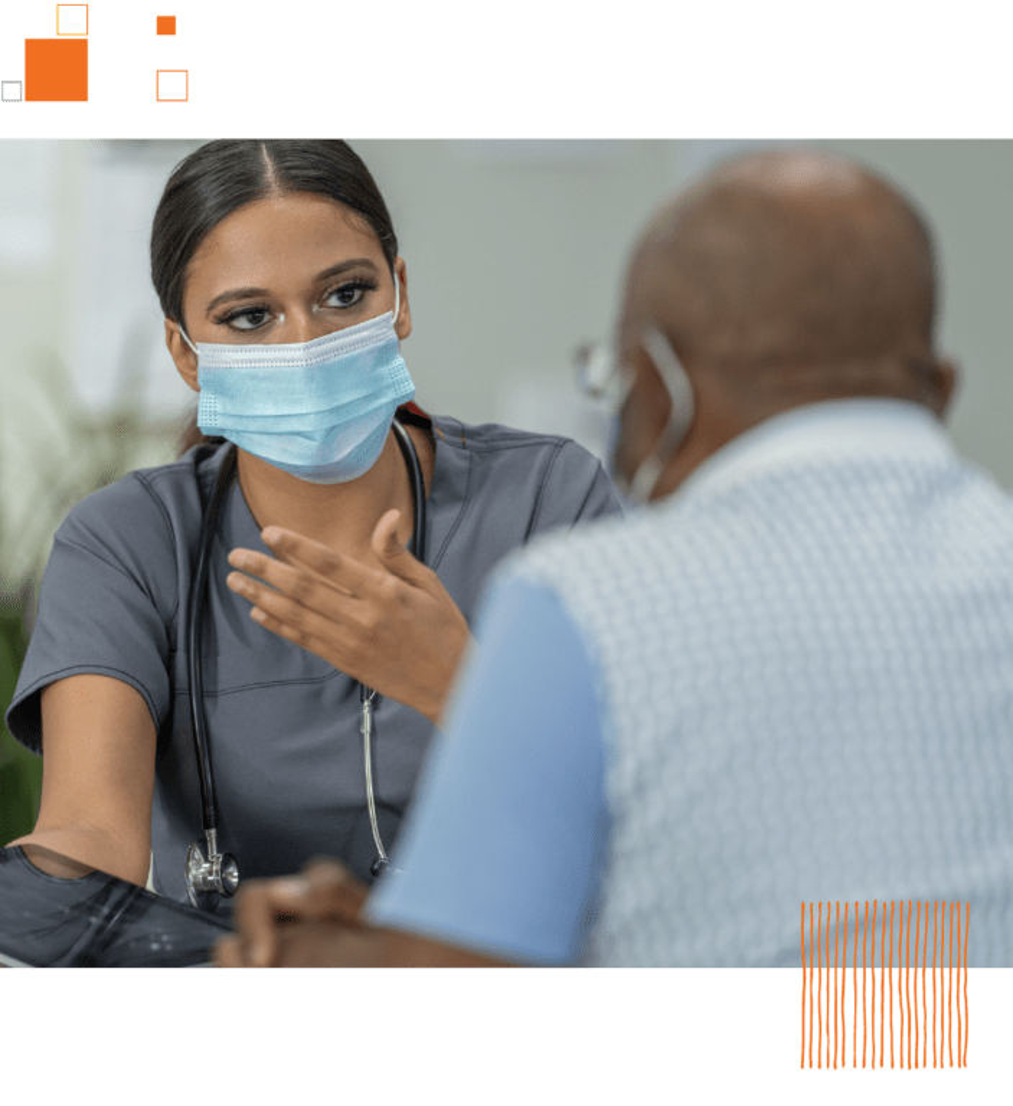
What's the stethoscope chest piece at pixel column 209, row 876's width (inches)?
1.5
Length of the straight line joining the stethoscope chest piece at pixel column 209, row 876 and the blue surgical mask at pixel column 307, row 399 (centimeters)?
31.3
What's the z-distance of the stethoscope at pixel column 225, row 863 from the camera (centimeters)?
106.7
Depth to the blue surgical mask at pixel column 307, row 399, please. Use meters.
1.143
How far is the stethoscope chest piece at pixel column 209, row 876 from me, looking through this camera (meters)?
1.057
